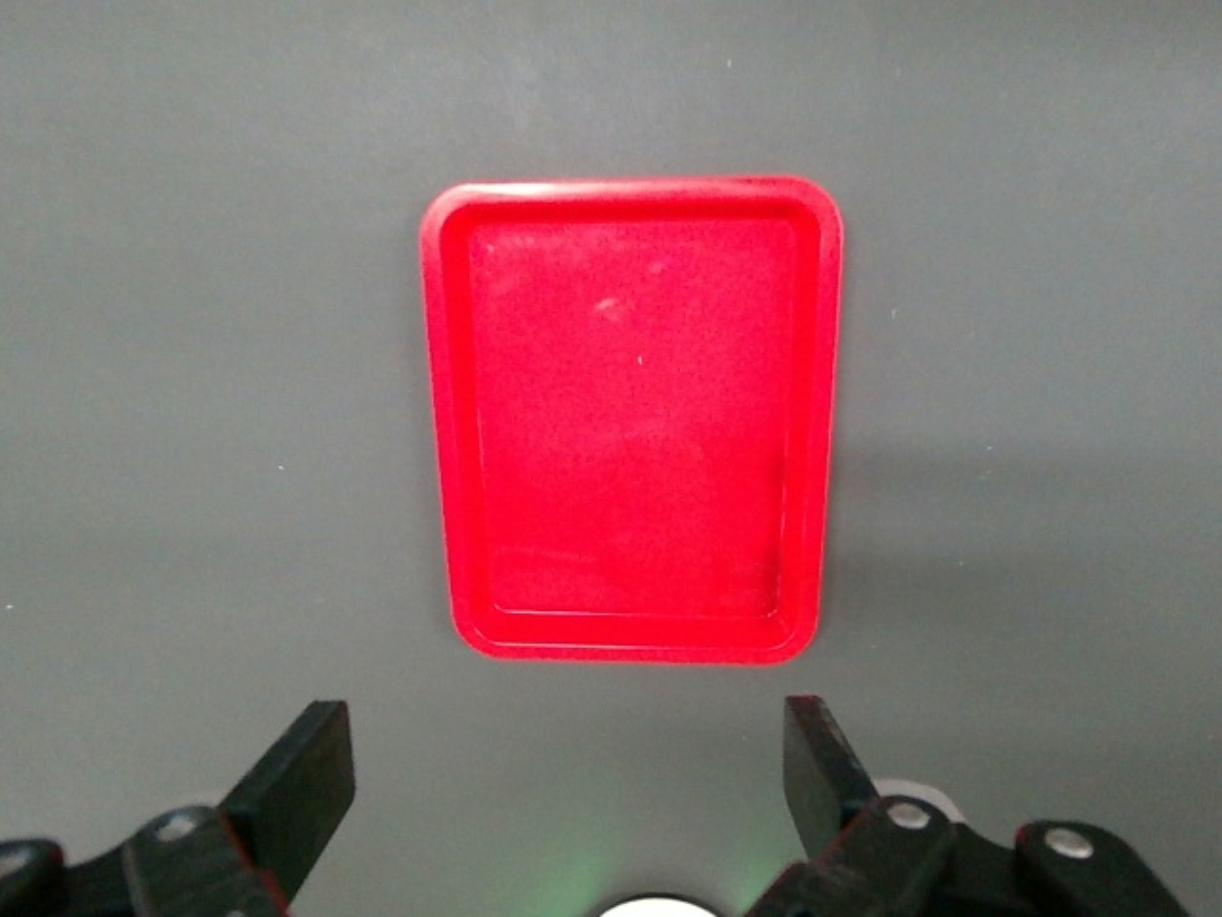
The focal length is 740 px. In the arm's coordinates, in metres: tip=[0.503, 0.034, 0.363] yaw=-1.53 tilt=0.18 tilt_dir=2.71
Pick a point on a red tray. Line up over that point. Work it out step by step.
Red tray: pixel (631, 421)
Spot straight below the gripper: (646, 423)
Offset right in the image ≈ -0.011 m
Offset up in the image ≈ 0.001 m
Image right, in the arm's axes = (cos(yaw), sin(yaw)) = (cos(-1.53), sin(-1.53)) = (0.041, -0.999)
Image up, in the arm's axes = (-sin(yaw), cos(yaw)) = (0.999, 0.041)
Move = offset right × image right + offset up × image up = -0.011 × (0.041, -0.999) + 0.001 × (0.999, 0.041) = (0.001, 0.011) m
Target = tip + move = (0.503, 0.034) + (0.001, 0.011) = (0.504, 0.045) m
Distance to move = √(0.001² + 0.011²) = 0.011 m
Lined up to begin with (within 0.02 m)? 0.011 < 0.02, so yes
